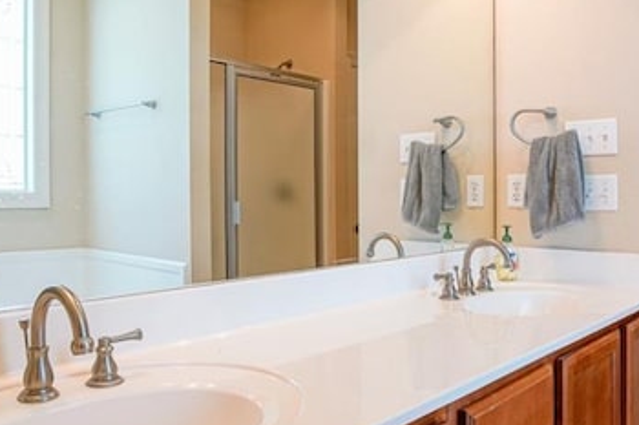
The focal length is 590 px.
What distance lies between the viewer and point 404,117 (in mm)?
1922

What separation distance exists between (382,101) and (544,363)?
933mm

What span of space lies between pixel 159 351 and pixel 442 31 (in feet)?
4.83

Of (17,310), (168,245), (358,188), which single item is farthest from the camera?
(358,188)

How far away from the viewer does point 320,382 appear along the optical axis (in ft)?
3.10

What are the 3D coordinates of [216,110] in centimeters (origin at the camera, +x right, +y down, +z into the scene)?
(-24, -24, 135)

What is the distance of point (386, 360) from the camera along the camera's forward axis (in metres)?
1.07

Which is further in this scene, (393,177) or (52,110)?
(393,177)

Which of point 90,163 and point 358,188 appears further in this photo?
point 358,188

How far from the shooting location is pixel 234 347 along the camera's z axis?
116 centimetres

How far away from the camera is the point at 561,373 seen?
4.08ft

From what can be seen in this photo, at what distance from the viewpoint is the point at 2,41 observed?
3.30 feet

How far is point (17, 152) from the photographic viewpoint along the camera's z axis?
1039 millimetres

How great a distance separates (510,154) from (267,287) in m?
1.17

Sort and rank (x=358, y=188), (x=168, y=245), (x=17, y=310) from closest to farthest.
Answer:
(x=17, y=310) → (x=168, y=245) → (x=358, y=188)

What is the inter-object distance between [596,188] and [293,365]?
4.40ft

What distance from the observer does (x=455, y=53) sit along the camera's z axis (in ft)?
6.82

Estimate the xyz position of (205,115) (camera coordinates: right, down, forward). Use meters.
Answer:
(-0.26, -0.22, 1.33)

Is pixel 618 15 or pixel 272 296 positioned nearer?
pixel 272 296

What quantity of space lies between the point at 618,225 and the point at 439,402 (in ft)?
4.23

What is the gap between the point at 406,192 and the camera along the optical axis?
193 centimetres

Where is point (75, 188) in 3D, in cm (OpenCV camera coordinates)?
(-46, -5, 111)

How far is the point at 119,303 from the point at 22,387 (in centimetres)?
23
